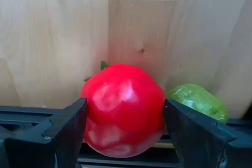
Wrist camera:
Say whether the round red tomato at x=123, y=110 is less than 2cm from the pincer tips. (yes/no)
Yes.
